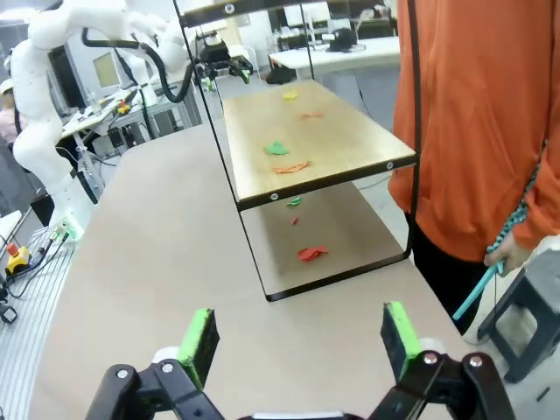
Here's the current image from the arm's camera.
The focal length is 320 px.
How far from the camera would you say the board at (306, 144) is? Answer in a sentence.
From the viewpoint of this photo, the board at (306, 144) is 36.8 centimeters away.
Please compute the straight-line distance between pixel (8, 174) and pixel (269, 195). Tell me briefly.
Pixel (8, 174) and pixel (269, 195) sit about 352.2 centimeters from each other.
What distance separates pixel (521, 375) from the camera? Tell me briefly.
The range from the camera to pixel (521, 375) is 79.8 centimeters.
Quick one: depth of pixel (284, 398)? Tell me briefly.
From the lens, pixel (284, 398) is about 29.9 centimeters away.
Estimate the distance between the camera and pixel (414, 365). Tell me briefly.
Measured from the camera, pixel (414, 365) is 8.8 centimeters away.
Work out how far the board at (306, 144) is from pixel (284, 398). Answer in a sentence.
Measured point to point, the board at (306, 144) and pixel (284, 398) are 28.5 centimeters apart.
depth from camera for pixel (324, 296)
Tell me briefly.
The image puts pixel (324, 296) at a depth of 39.5 centimeters.
